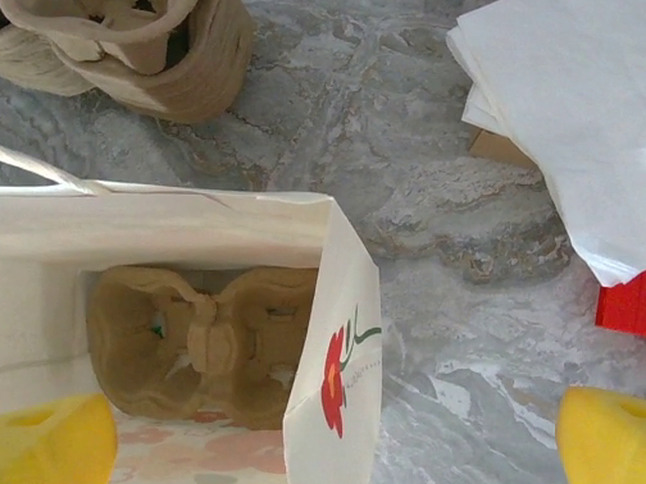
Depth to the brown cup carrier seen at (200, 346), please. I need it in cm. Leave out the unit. 32.5
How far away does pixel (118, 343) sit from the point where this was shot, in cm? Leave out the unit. 37.1
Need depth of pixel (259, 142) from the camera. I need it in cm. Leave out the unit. 41.1
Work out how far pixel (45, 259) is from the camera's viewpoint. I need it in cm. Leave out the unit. 29.2
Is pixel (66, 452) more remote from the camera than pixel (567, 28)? no
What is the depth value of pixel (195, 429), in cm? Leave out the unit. 33.0
